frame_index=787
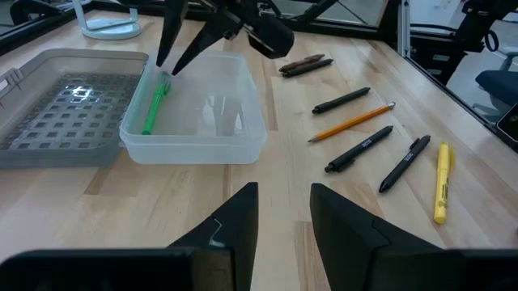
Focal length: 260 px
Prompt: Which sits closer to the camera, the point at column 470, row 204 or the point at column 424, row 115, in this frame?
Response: the point at column 470, row 204

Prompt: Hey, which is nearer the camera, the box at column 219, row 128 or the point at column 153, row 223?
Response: the point at column 153, row 223

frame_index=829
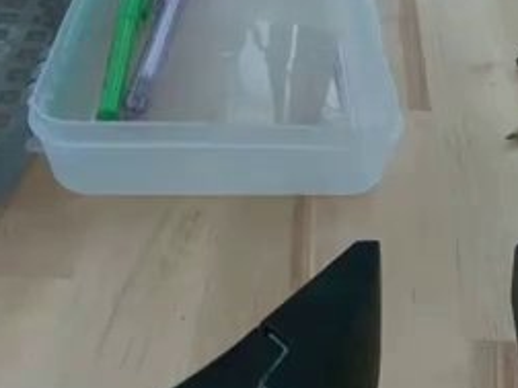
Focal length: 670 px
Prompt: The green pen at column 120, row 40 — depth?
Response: 337mm

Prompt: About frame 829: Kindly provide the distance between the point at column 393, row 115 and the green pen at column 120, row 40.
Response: 151mm

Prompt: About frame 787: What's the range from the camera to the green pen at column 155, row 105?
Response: 321mm

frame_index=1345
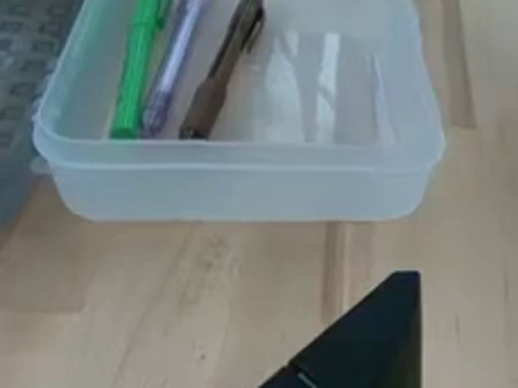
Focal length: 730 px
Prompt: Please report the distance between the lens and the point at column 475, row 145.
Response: 313mm

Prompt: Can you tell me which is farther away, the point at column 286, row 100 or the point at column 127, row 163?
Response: the point at column 286, row 100

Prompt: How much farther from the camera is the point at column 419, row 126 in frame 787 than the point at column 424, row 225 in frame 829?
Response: 116mm

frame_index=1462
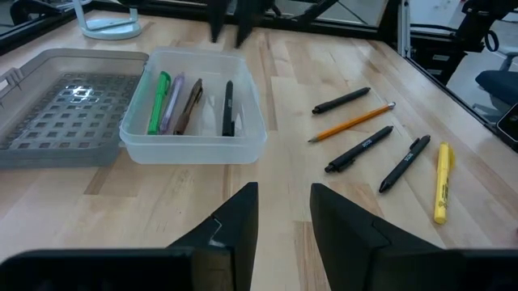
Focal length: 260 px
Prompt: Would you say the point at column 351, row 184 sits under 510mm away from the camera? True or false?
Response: true

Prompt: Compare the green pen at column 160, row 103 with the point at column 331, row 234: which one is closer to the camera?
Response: the point at column 331, row 234

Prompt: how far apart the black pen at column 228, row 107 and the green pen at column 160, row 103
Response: 85mm

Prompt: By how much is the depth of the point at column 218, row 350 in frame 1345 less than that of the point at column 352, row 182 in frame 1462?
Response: 39mm

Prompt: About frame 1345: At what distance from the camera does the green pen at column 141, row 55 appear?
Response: 340mm

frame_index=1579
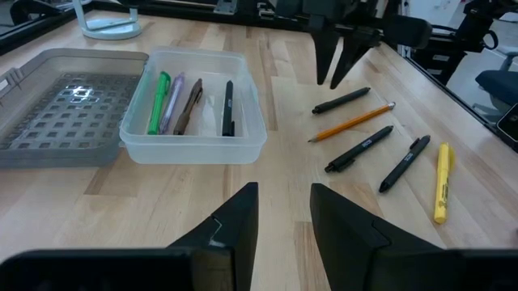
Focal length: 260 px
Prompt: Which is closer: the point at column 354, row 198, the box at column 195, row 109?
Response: the point at column 354, row 198

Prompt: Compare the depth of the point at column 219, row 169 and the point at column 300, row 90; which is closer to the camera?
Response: the point at column 219, row 169

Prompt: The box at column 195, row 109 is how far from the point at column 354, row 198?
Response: 221mm

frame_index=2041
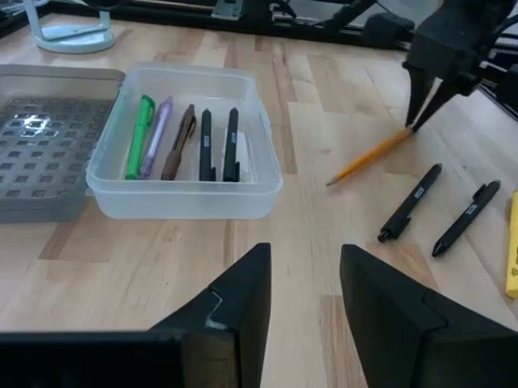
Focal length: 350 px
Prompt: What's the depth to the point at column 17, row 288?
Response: 219mm

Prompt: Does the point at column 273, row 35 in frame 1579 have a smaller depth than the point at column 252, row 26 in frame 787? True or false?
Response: false

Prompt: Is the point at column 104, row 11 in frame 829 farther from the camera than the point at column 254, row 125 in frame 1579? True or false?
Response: true

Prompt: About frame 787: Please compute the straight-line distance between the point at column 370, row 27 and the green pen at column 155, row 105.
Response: 646mm

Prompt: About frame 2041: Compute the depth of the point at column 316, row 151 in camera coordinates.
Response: 371mm

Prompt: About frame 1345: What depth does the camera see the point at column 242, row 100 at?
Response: 335mm

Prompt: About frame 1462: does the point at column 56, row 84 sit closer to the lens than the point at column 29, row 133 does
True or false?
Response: false

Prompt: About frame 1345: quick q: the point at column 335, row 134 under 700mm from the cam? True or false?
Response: true

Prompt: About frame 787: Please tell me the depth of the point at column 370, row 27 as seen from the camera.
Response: 714mm

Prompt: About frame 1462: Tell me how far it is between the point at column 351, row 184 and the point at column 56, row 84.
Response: 394mm

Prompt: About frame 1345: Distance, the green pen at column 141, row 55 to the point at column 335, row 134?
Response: 94mm

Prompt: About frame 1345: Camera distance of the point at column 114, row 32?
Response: 343mm

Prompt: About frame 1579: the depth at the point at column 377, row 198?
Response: 267mm

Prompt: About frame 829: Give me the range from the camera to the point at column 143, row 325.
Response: 238mm

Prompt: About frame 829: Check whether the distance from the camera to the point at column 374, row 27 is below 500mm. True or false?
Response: true

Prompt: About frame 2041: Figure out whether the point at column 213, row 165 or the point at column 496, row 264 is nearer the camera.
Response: the point at column 496, row 264

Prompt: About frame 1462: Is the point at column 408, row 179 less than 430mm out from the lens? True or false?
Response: true

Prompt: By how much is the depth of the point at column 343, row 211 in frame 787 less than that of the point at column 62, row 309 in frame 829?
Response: 168mm

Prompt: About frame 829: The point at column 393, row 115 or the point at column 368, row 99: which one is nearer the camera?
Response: the point at column 393, row 115

